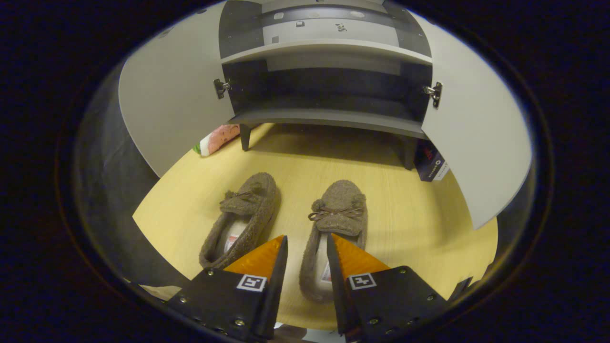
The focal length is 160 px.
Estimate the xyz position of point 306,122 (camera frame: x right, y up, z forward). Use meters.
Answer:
(0.001, 0.128, 0.312)

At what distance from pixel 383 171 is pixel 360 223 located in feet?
0.709

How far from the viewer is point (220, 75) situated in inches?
9.60

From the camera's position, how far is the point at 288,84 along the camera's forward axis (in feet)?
1.850

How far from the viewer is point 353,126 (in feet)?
0.954

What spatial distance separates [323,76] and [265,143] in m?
0.399

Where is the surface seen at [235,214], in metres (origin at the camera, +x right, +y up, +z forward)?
(-0.120, -0.075, 0.232)

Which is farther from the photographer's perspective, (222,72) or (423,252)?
(222,72)

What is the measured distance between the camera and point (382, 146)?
1.390 feet

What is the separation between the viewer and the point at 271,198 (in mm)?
263

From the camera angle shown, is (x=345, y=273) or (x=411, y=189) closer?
(x=345, y=273)

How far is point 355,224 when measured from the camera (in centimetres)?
18.0

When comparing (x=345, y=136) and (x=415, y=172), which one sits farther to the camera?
(x=345, y=136)

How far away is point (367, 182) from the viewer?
0.322 metres

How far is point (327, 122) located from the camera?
30.1 centimetres

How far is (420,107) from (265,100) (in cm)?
47.7

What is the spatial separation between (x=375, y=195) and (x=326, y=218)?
6.26 inches

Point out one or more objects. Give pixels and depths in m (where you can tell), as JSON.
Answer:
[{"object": "dark box", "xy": [431, 165], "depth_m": 0.272}, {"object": "open shoe cabinet", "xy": [329, 50]}]
